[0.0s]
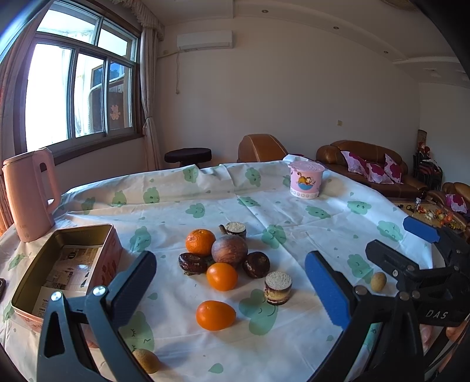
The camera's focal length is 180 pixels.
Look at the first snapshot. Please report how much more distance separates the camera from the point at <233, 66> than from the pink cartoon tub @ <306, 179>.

158.1 centimeters

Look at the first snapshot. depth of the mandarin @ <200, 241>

25.1 centimeters

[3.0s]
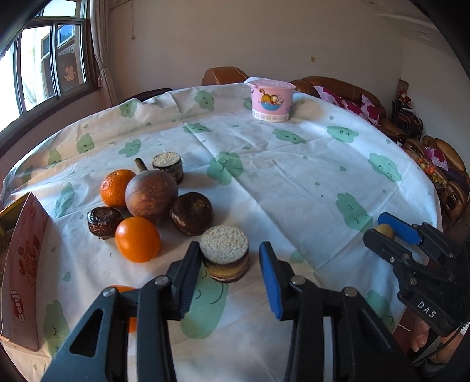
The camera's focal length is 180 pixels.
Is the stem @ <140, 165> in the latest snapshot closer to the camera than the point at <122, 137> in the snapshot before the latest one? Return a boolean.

true

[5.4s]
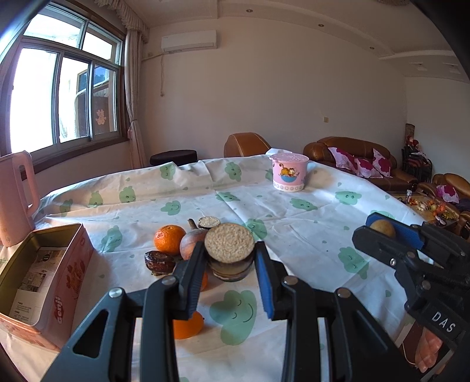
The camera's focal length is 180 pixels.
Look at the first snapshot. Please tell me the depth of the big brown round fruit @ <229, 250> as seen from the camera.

22.2 centimeters

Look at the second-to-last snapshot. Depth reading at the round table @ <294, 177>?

20.9 centimeters

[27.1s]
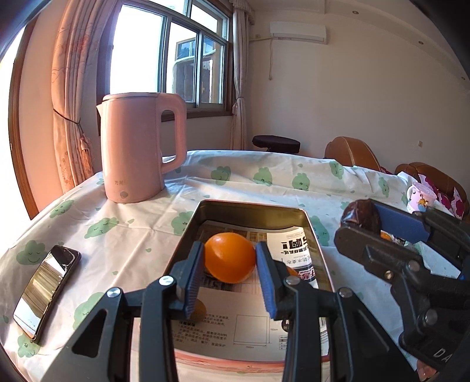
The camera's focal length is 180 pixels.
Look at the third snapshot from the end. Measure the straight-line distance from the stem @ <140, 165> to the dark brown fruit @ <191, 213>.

7.0 centimeters

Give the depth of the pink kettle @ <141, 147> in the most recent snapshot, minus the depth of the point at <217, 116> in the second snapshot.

-6.4 centimeters

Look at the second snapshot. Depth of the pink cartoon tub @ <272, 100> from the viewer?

31.4 centimeters

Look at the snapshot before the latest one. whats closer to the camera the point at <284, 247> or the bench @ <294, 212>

the point at <284, 247>

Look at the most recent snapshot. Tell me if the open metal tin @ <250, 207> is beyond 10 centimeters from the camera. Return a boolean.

true

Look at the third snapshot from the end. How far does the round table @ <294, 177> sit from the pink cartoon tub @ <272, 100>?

20.2 centimeters

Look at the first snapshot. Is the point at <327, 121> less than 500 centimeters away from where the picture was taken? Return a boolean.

true

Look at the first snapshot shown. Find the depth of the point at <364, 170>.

180.7 centimeters

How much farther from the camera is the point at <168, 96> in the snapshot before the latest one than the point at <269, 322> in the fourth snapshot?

198.7 centimeters

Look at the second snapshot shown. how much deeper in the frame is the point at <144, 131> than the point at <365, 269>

20.0 centimeters

